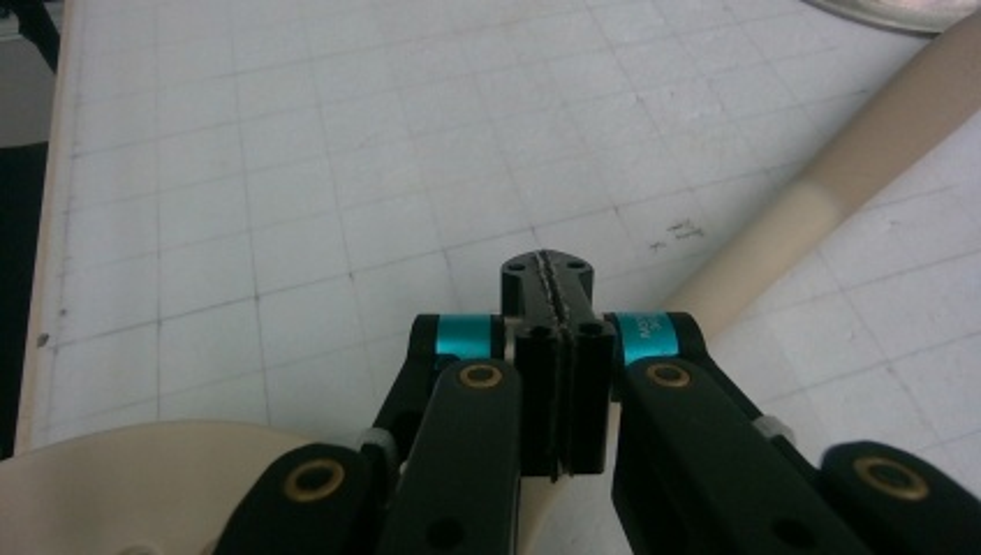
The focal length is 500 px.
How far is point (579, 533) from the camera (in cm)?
9.7
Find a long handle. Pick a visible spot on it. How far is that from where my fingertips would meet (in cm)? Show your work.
Where the fingertips would meet: pixel (530, 306), depth ≈ 11.2 cm
Long handle: pixel (910, 93), depth ≈ 15.2 cm
Forward = object depth - fingertip depth = 15.2 - 11.2 = 4.0 cm
Right of the fingertips ≈ 11.9 cm
Down from the fingertips ≈ -6.2 cm
Straight-line distance = √(forward² + right² + down²) = √(4.0² + 11.9² + (-6.2)²) = 14.0 cm
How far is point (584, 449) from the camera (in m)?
0.075
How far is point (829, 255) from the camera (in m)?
0.131
